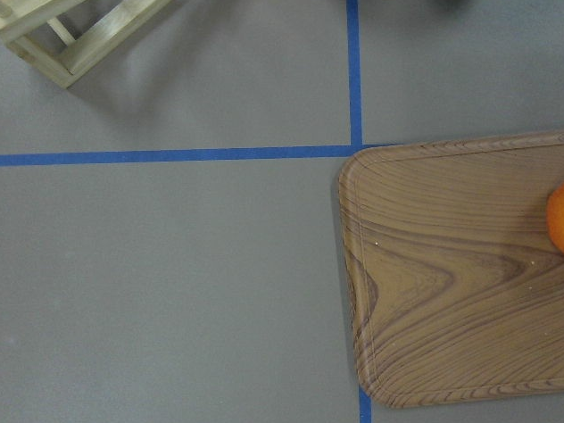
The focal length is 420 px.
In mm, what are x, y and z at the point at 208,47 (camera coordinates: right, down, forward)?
(-66, -146, 371)

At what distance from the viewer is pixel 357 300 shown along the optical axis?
0.345 m

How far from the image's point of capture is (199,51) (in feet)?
1.216

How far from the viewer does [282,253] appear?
359 millimetres

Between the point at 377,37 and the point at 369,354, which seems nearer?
the point at 369,354

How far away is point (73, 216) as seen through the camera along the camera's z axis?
36.3cm

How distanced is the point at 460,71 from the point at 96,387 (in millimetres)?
418

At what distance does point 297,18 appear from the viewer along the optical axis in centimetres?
37.1

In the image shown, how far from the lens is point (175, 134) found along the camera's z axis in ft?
1.203

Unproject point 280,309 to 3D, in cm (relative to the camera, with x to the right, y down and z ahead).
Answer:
(-0.1, 8.4, 35.6)

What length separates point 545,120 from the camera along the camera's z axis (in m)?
0.362

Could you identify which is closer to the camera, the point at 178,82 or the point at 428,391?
the point at 428,391

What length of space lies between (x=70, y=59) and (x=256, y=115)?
164 millimetres

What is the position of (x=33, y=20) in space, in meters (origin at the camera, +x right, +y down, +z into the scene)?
(-0.170, -0.130, 0.283)

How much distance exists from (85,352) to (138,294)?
2.68 inches

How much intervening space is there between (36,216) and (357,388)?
0.315 m

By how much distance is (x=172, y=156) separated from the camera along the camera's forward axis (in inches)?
14.39

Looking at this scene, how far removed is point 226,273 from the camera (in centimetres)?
35.9

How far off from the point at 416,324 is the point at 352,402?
0.086 meters

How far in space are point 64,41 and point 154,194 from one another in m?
0.154
